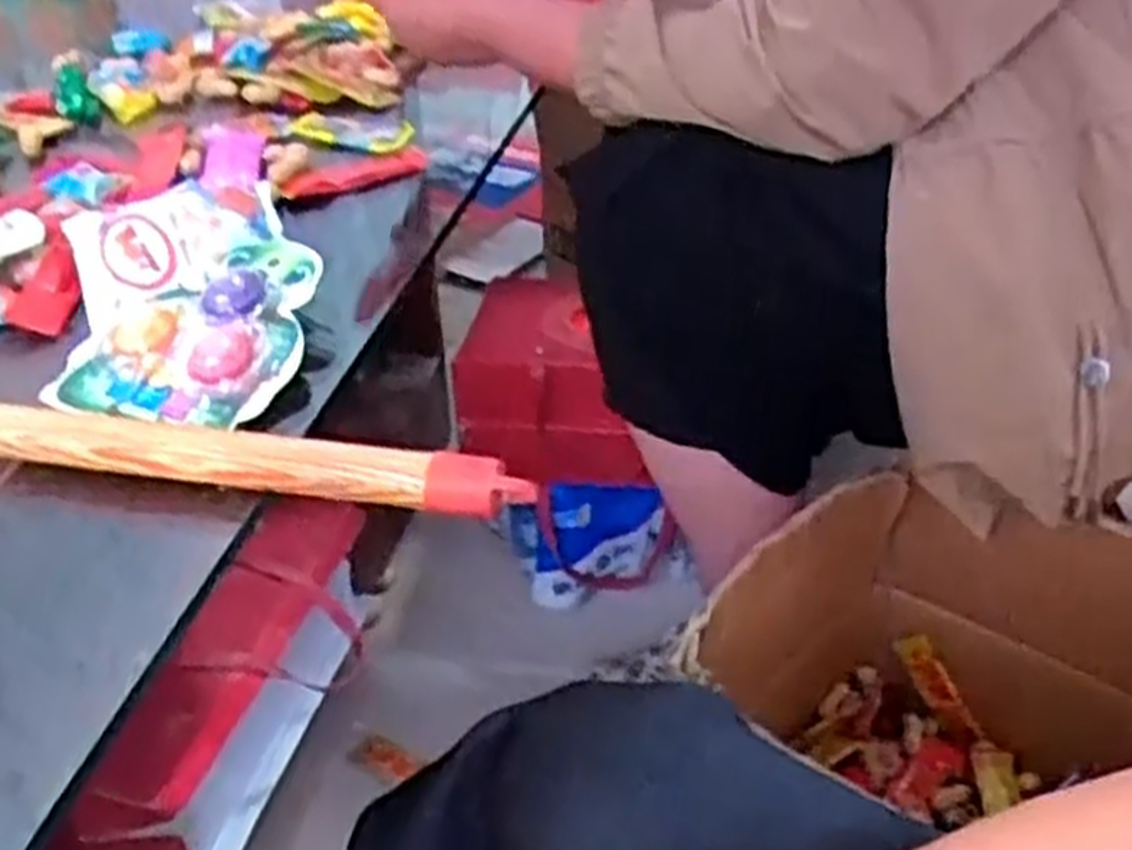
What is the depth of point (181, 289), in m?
0.609
